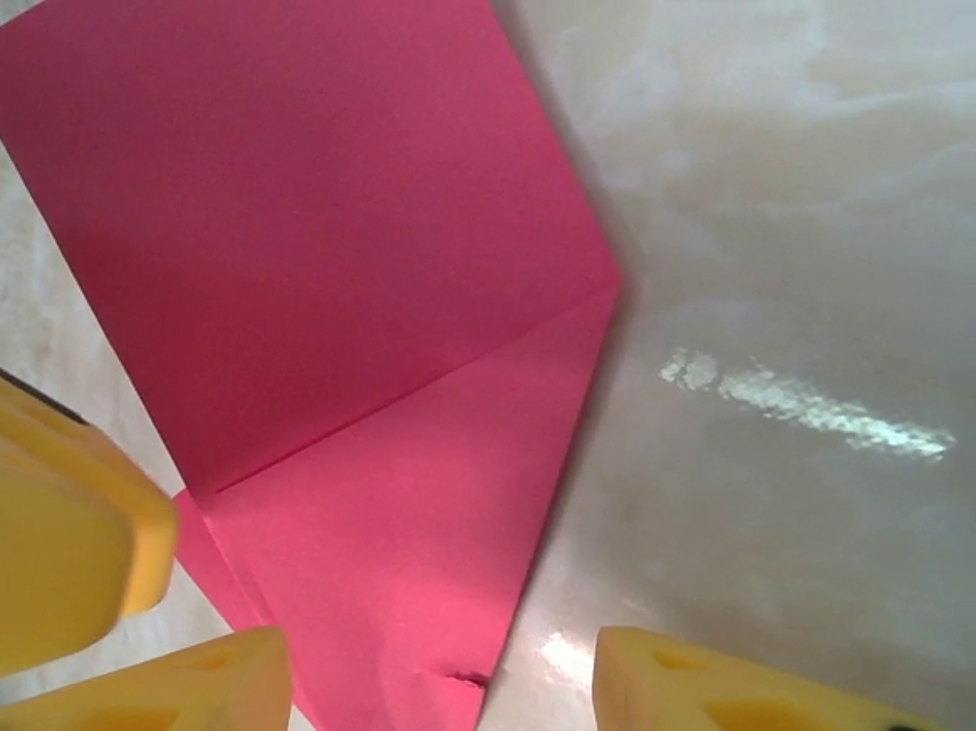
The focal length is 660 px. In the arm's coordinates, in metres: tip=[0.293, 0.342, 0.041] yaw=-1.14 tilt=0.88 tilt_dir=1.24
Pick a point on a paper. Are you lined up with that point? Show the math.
Paper: pixel (314, 205)
Spot straight below the gripper: (555, 624)
Gap right in the image ≈ -0.024 m
Gap up in the image ≈ 0.072 m
Image right, in the arm's axes = (cos(yaw), sin(yaw)) = (cos(-1.14), sin(-1.14)) = (0.418, -0.909)
Image up, in the arm's axes = (-sin(yaw), cos(yaw)) = (0.909, 0.418)
Move = gap right · image right + gap up · image up = -0.024 · (0.418, -0.909) + 0.072 · (0.909, 0.418) = (0.055, 0.052) m
Goal = tip + move = (0.293, 0.342) + (0.055, 0.052) = (0.348, 0.394) m
Length of the move = √(0.055² + 0.052²) = 0.076 m
Lined up (within 0.02 m)? 0.076 ≥ 0.02, so no
